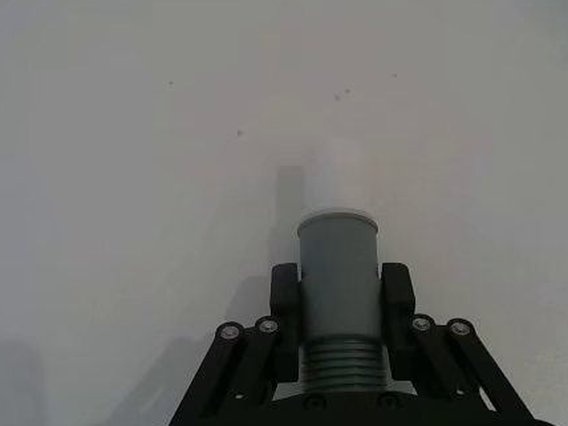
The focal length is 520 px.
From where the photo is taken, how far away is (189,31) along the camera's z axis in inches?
8.81

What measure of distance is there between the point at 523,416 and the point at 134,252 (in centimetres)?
13.0

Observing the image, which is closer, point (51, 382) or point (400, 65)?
point (51, 382)

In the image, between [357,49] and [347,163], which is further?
[357,49]

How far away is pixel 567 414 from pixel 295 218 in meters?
0.115

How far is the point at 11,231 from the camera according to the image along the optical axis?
0.184m

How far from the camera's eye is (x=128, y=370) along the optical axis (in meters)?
0.167

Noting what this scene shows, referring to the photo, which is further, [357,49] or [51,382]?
[357,49]

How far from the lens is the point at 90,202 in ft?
0.621

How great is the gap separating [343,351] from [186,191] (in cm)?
8.4

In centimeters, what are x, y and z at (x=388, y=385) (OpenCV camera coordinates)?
(3.2, 5.3, 15.7)

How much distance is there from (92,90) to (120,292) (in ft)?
0.271

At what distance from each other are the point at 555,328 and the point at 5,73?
22.8cm

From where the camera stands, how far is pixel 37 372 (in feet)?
0.544

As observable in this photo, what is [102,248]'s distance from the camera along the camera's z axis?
0.183 m

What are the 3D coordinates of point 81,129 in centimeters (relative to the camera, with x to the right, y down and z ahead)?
(-7.5, -3.1, 20.1)

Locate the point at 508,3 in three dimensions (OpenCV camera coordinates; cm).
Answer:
(10.9, -10.1, 24.5)

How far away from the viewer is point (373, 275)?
0.161 m

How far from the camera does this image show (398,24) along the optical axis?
0.235m

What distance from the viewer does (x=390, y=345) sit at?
14.7cm

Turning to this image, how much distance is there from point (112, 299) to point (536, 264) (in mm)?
152
